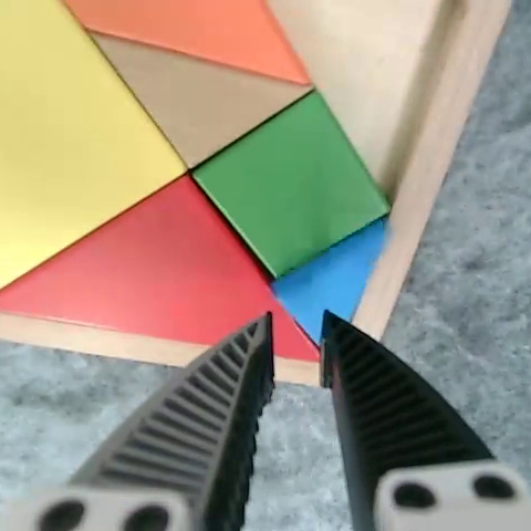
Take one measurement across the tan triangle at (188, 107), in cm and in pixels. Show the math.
Physical size ~ 2.2 cm
Opposite edges: (177, 152), (201, 59)
Apparent size = sqrt((201 - 177)**2 + (152 - 59)**2) = 96 px
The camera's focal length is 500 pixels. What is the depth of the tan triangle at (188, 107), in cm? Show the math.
Distance = focal length * physical size / apparent size = 500 * 2.2 / 96 = 11.5 cm
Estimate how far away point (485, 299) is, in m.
0.161
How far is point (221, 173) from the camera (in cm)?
12.2
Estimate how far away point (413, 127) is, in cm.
12.8
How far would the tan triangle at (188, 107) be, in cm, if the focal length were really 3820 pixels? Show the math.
Distance = focal length * physical size / apparent size = 3820 * 2.2 / 96 = 87.5 cm
